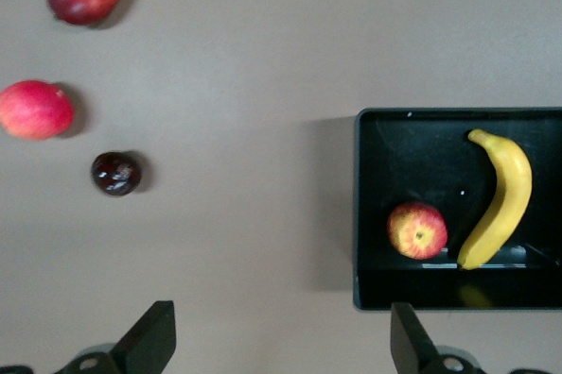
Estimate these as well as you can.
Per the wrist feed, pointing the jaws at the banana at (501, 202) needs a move up.
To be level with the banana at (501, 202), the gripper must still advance 0.312 m.
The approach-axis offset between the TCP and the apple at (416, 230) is 0.291 m.
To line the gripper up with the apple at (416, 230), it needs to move 0.148 m right.
